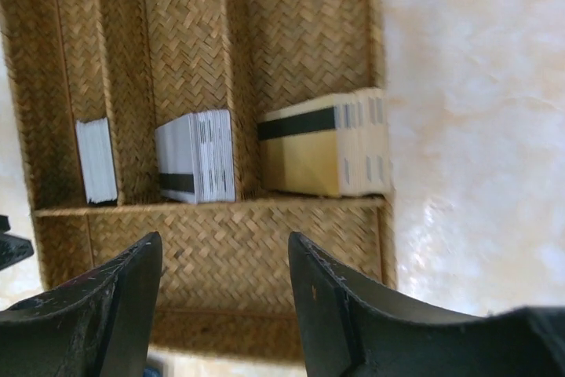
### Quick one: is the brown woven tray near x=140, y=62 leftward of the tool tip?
yes

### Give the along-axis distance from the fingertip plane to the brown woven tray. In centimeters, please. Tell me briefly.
I'd say 16.2 centimeters.

